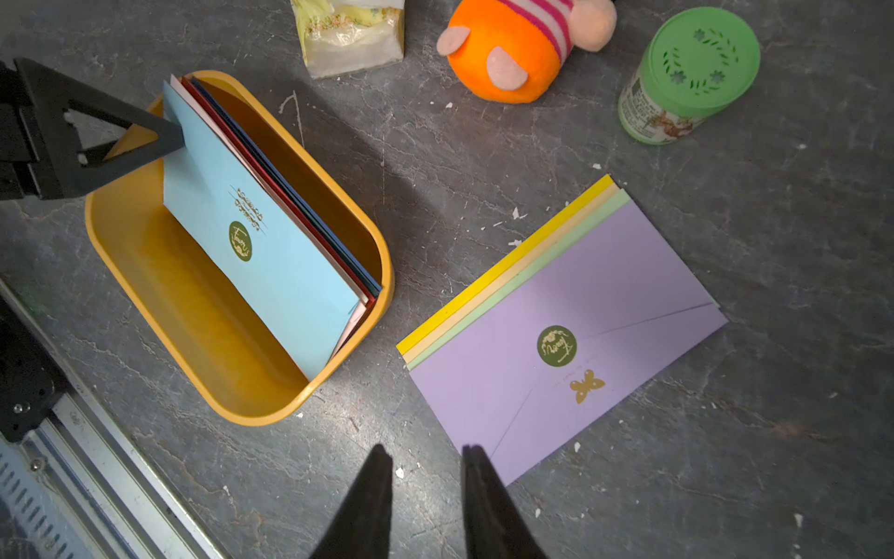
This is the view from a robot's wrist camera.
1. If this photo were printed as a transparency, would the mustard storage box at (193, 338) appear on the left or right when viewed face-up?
left
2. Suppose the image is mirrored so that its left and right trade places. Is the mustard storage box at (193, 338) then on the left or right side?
right
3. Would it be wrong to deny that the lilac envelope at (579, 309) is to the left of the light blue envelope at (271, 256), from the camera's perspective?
no
